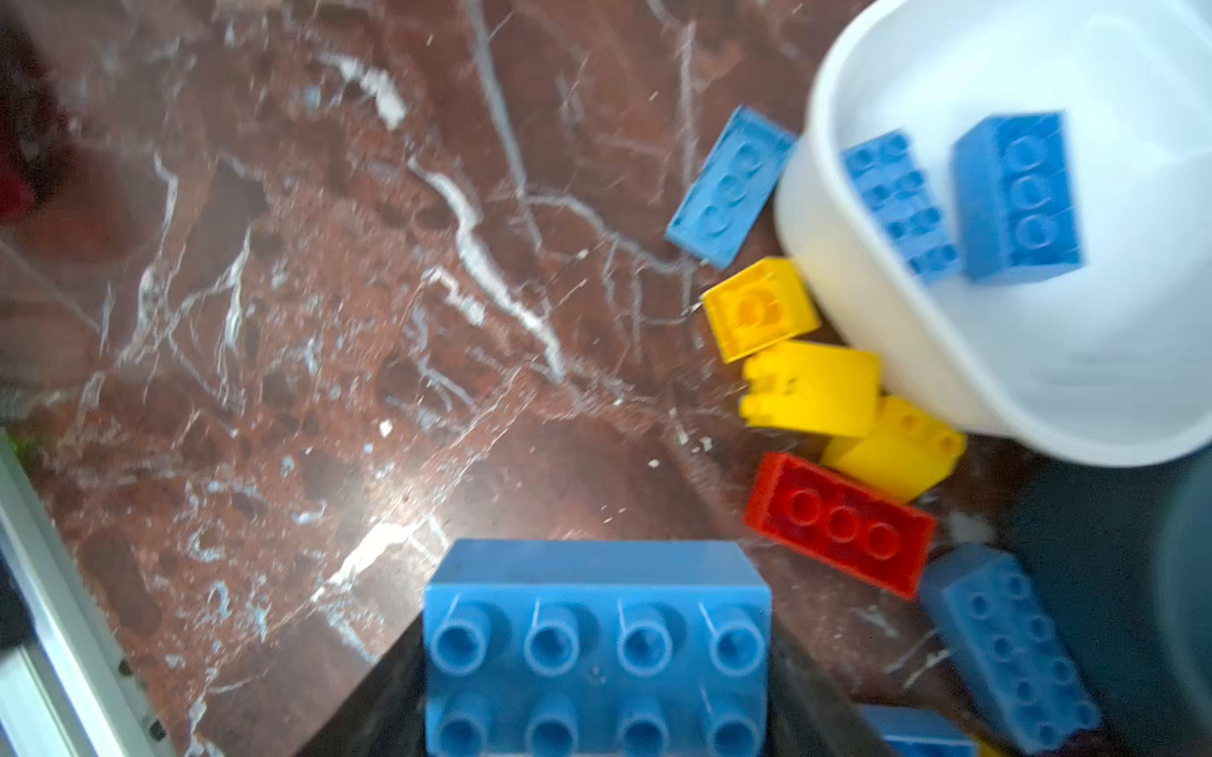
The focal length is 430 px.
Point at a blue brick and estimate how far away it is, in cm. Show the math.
Location: (596, 590)
Endpoints: (425, 648), (768, 648)
Span in the image = 768 − 425 = 343 px
Real span ≈ 5.8 cm
Depth = focal length × real span ÷ span in the image = 430 × 5.8 ÷ 343 = 7.3 cm
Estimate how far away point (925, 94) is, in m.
0.202
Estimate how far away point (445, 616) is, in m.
0.074
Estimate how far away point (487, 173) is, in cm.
21.0
